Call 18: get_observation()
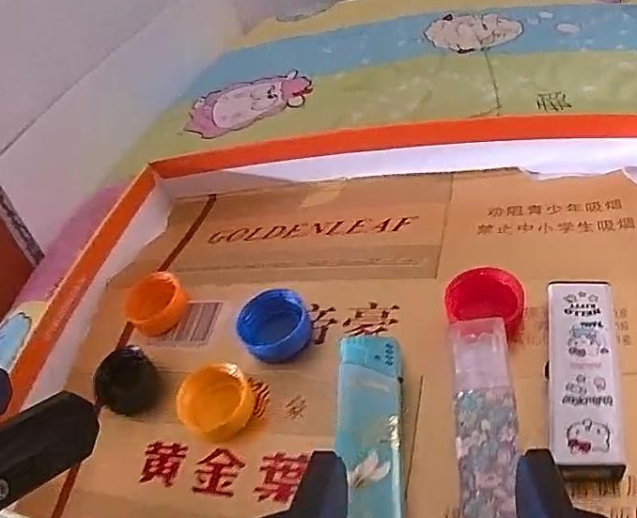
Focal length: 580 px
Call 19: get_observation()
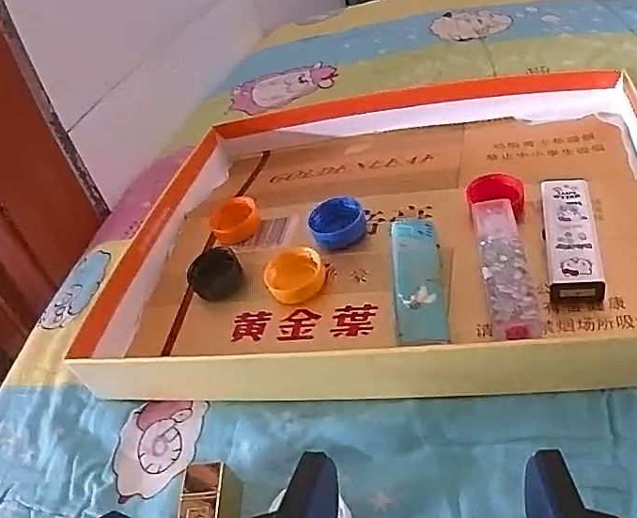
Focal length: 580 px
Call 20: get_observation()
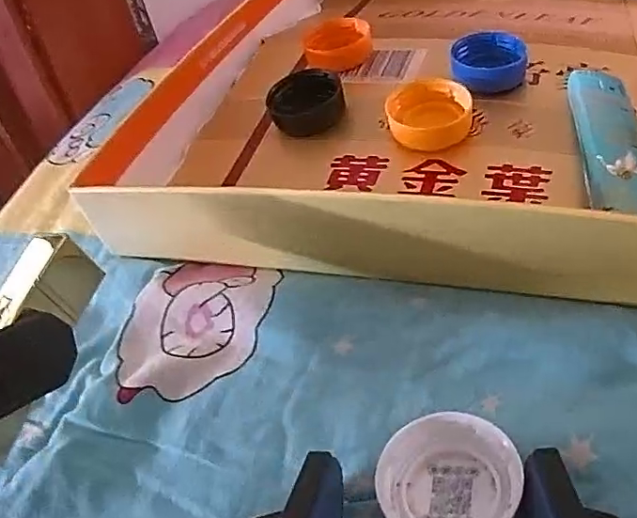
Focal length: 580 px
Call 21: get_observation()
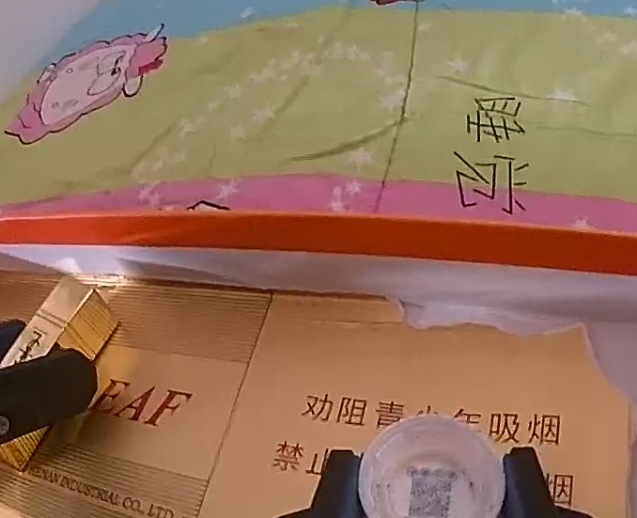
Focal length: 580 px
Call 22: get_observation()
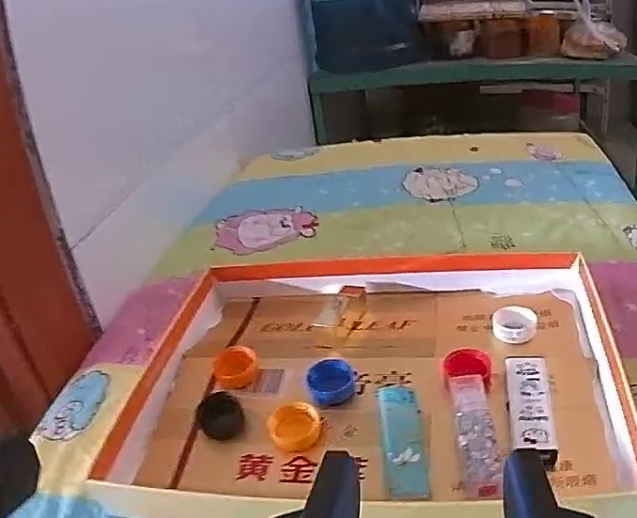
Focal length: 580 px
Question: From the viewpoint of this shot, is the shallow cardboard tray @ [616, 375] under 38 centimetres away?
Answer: yes

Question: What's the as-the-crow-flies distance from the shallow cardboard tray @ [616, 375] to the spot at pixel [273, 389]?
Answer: approximately 21.5 centimetres

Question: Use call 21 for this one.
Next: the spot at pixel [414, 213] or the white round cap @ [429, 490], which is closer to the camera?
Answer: the white round cap @ [429, 490]

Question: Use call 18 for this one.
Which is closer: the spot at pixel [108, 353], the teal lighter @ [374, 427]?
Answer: the teal lighter @ [374, 427]

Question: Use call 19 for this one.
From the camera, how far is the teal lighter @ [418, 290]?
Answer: approximately 25.6 centimetres

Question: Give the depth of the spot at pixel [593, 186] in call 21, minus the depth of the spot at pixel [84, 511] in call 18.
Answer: -4.1 centimetres

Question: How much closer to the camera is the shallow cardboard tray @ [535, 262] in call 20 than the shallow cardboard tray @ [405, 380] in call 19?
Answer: 8.1 centimetres

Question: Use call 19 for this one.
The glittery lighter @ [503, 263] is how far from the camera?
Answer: approximately 24.0 centimetres

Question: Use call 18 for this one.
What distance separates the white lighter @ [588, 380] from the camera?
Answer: approximately 17.2 centimetres

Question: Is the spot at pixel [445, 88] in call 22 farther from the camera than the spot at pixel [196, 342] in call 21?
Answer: yes

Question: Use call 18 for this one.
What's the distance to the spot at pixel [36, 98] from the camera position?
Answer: approximately 39.6 centimetres

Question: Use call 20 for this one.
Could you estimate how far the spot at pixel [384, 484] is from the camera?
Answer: approximately 11.3 centimetres

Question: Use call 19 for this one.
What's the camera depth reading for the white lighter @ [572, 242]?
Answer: approximately 24.7 centimetres

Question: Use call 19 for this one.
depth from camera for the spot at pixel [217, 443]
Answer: approximately 24.3 centimetres

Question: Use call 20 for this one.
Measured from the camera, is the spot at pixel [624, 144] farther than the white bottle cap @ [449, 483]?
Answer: yes

